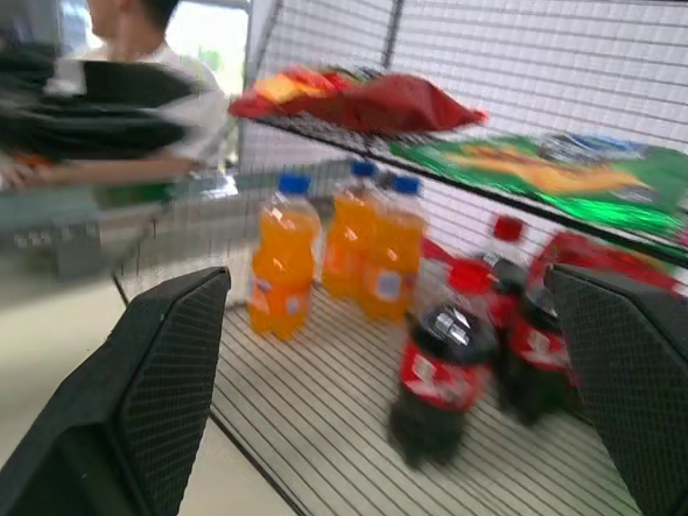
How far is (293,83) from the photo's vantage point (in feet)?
1.112

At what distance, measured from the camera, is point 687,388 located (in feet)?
0.200

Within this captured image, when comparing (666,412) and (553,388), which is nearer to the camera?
(666,412)

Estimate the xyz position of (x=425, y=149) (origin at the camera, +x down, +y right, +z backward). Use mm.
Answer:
(-66, 50, -281)

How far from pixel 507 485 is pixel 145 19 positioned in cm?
96.9

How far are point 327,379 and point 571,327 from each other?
1.095 ft

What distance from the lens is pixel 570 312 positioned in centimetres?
9.2

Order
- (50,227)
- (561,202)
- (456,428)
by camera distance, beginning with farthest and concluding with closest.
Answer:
(50,227) → (456,428) → (561,202)

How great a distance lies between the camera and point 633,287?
7.8 cm

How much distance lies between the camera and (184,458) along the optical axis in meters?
0.075

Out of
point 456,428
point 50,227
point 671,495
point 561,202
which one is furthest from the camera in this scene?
point 50,227

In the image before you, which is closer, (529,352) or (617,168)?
(617,168)

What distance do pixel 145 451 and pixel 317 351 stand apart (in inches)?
15.07

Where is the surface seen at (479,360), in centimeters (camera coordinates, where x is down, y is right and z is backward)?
(7.0, 9.2, -31.2)

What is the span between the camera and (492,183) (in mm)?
235

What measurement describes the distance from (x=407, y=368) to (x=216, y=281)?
0.820 ft

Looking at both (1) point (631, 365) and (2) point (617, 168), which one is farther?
(2) point (617, 168)

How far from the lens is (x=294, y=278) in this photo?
0.423 metres

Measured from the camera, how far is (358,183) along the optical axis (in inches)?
19.68

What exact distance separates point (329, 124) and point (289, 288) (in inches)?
6.55

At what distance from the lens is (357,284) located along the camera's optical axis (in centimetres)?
51.7

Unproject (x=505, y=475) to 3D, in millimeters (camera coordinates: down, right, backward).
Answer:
(162, 120, -340)
